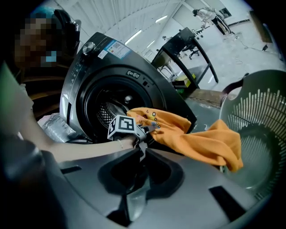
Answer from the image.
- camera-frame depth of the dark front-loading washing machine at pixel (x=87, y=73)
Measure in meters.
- Approximately 0.221 meters
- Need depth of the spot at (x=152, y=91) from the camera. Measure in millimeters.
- Approximately 301 millimeters
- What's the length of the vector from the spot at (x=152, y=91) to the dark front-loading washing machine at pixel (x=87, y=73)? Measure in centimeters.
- Approximately 31.4 centimeters
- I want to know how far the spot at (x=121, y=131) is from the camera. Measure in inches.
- Approximately 7.6 inches
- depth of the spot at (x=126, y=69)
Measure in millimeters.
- Approximately 249 millimeters
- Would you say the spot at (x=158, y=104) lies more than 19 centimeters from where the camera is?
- Yes
